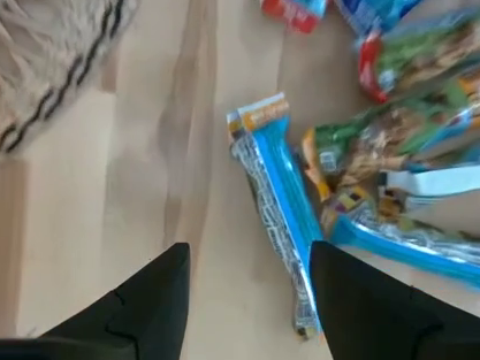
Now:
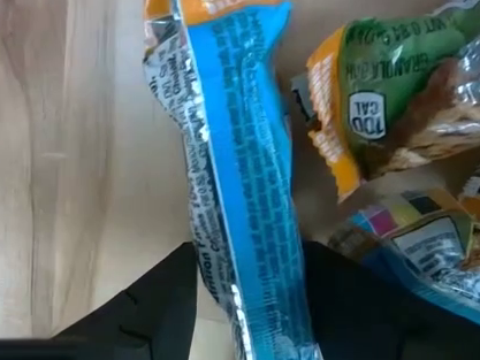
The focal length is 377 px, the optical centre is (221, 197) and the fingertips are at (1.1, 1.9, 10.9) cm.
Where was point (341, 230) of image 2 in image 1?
[323, 216]
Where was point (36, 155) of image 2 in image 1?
[170, 191]
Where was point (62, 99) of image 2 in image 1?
[185, 164]
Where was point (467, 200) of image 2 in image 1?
[382, 199]
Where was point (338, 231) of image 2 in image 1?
[322, 217]
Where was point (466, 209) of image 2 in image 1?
[376, 199]
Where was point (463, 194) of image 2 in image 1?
[376, 196]
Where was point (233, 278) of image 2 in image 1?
[288, 236]
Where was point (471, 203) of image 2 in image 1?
[383, 199]
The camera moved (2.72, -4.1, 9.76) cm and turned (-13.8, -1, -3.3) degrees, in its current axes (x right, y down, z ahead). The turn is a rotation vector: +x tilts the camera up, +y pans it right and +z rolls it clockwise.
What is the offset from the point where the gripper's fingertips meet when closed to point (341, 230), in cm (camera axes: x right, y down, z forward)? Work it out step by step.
Same point in image 1: (323, 216)
Lens distortion: small
With the camera's turn undone = (323, 216) rotated by (13.8, 1, 3.3) degrees = (333, 130)
Disparity in y = 130 - 230 = -100 px
Pixels from centre = 130 - 197 = -67 px
Depth = (focal length * move down - pixels from centre * move ahead) / disparity = (377 * (-4.1) - (-67) * 9.76) / (-100) = (-1545.7 - (-653.92)) / (-100) = -891.78 / (-100) = 8.9 cm
Right of the camera = (x - centre x) * depth / focal length = (341 - 221) * 8.9 / 377 = 2.8 cm
Down from the camera = (y - centre y) * depth / focal length = (230 - 197) * 8.9 / 377 = 0.8 cm
From the fingertips = (right, down, depth) - fingertips = (2.8, 0.8, 8.9) - (1.1, 1.9, 10.9) = (1.7, -1.1, -2.0) cm
Would the fingertips close on that exact spot? maybe
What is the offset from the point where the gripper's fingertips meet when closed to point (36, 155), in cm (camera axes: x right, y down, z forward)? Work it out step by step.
Same point in image 1: (170, 191)
Lens distortion: small
With the camera's turn undone = (170, 191) rotated by (13.8, 1, 3.3) degrees = (178, 95)
Disparity in x = 178 - 36 = 142 px
Pixels from centre = 178 - 221 = -43 px
Depth = (focal length * move right - pixels from centre * move ahead) / disparity = (377 * 2.72 - (-43) * 9.76) / 142 = (1025.44 - (-419.68)) / 142 = 1445.12 / 142 = 10.2 cm
Right of the camera = (x - centre x) * depth / focal length = (36 - 221) * 10.2 / 377 = -5.0 cm
Down from the camera = (y - centre y) * depth / focal length = (155 - 197) * 10.2 / 377 = -1.1 cm
From the fingertips = (right, down, depth) - fingertips = (-5.0, -1.1, 10.2) - (1.1, 1.9, 10.9) = (-6.1, -3.0, -0.7) cm
Would the fingertips close on that exact spot? no
